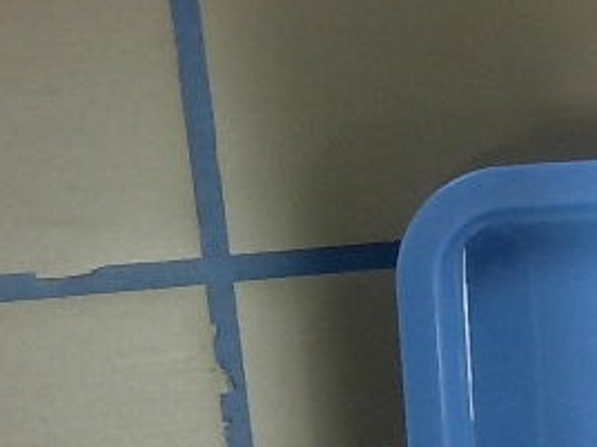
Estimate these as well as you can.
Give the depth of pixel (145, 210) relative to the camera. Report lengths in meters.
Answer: It's roughly 0.372 m from the lens.
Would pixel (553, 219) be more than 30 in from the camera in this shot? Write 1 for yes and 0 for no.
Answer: 0
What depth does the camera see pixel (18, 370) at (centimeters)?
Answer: Pixel (18, 370) sits about 38.5 cm away.
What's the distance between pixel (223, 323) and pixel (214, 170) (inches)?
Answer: I'd say 2.2 in.
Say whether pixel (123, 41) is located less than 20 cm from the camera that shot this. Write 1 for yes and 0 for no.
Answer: 0
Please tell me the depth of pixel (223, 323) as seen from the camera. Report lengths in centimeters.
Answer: It's about 37.8 cm away.
